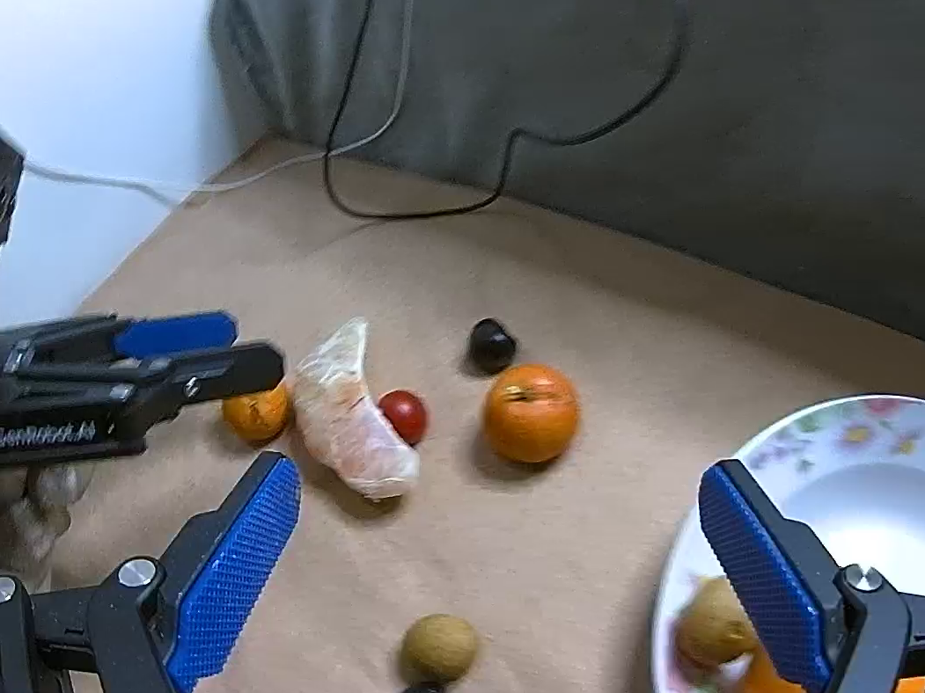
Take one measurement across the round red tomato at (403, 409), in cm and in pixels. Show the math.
Physical span ≈ 2.5 cm
Edges: (388, 392), (424, 434)
Span in pixels = sqrt((424 - 388)^2 + (434 - 392)^2) = 55 px
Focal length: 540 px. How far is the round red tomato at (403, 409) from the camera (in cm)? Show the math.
Distance from the camera = focal length * physical span / span in pixels = 540 * 2.5 / 55 = 24.5 cm
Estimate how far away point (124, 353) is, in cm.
20.3
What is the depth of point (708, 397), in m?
0.235
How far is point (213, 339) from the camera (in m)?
0.231
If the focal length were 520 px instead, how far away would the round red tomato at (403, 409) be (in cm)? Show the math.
Distance from the camera = focal length * physical span / span in pixels = 520 * 2.5 / 55 = 23.6 cm
